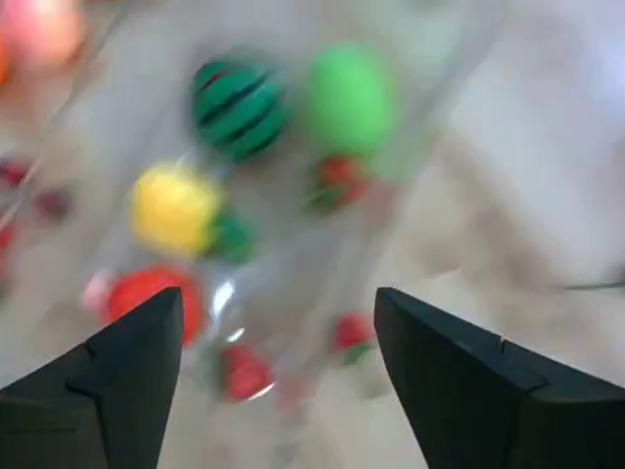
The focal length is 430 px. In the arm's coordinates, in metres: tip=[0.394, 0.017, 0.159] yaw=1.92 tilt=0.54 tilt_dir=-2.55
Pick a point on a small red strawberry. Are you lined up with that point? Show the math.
Small red strawberry: at (245, 373)
Where the gripper would land: (303, 302)
Gap right in the picture ≈ -0.037 m
Gap up in the picture ≈ -0.044 m
Picture right, in the arm's axes = (cos(yaw), sin(yaw)) = (cos(1.92), sin(1.92)) = (-0.342, 0.940)
Picture up, in the arm's axes = (-sin(yaw), cos(yaw)) = (-0.940, -0.342)
Move = gap right × picture right + gap up × picture up = -0.037 × (-0.342, 0.940) + (-0.044) × (-0.940, -0.342) = (0.054, -0.020) m
Goal = tip + move = (0.394, 0.017) + (0.054, -0.020) = (0.448, -0.003) m
Distance to move = √(0.054² + (-0.020)²) = 0.058 m
Lined up (within 0.02 m)? 0.058 ≥ 0.02, so no
